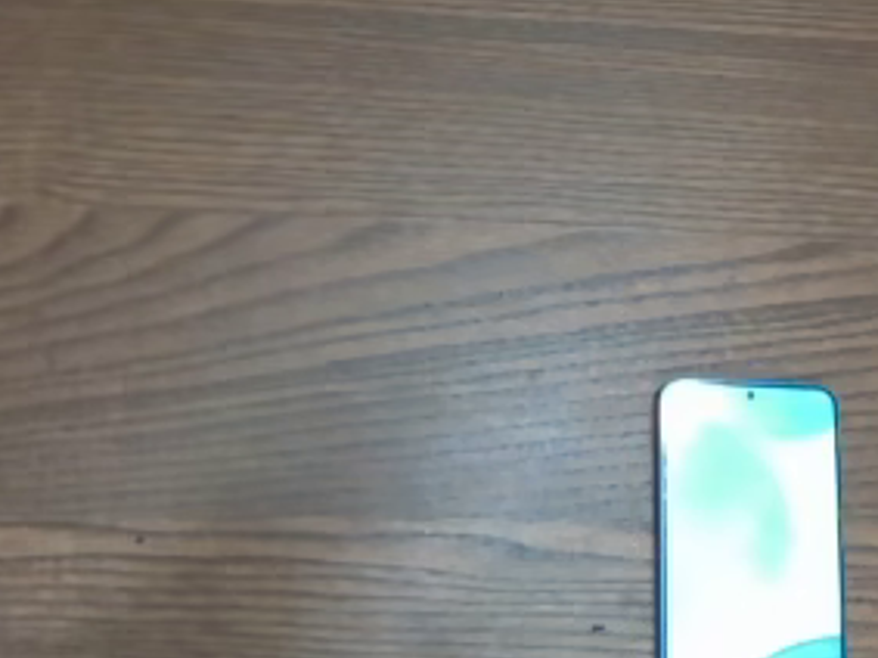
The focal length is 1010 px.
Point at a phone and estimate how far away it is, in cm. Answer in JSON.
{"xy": [749, 464], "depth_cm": 40.8}
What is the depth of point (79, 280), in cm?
38.7
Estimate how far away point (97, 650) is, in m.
0.369
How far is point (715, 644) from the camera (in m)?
0.396
